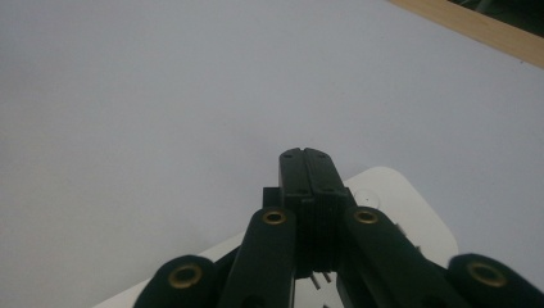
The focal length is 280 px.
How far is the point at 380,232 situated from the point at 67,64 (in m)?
0.30

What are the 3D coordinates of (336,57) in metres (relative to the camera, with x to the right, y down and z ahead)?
(0.064, -0.096, 0.275)

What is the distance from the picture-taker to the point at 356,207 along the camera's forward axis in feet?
0.25

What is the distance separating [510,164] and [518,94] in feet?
0.29

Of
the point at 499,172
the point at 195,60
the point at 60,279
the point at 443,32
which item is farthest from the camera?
the point at 443,32

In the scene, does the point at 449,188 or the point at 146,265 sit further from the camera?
the point at 449,188

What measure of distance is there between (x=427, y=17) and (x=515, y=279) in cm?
35.0

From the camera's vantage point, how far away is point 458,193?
0.652 feet

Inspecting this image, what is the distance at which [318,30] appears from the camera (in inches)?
11.73

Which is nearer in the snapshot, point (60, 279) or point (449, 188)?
point (60, 279)

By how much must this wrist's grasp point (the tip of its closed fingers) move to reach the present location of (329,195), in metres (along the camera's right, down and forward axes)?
(0.007, 0.005, -0.035)

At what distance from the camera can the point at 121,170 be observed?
7.79 inches

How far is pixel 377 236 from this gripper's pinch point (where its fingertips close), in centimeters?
5.2

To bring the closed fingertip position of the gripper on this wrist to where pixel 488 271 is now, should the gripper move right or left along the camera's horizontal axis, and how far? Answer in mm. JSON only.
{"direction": "right", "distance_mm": 34}

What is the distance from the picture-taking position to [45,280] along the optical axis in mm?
158

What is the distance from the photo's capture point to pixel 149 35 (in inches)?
11.15

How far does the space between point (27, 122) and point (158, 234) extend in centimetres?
14.9

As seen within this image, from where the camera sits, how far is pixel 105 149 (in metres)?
0.21

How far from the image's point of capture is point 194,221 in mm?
180

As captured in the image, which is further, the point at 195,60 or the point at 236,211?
the point at 195,60

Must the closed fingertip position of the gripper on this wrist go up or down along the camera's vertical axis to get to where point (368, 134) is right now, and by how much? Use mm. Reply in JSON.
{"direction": "up", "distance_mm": 22}

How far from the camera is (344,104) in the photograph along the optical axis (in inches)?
9.48

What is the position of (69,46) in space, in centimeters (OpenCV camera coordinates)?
(-19.6, -10.4, 26.9)

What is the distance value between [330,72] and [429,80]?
0.09 meters

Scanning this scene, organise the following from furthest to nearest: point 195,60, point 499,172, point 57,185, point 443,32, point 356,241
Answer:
point 443,32, point 195,60, point 499,172, point 57,185, point 356,241

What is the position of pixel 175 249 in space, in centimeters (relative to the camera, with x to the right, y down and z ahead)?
(-5.9, 5.9, 17.0)

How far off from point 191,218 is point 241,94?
0.378 feet
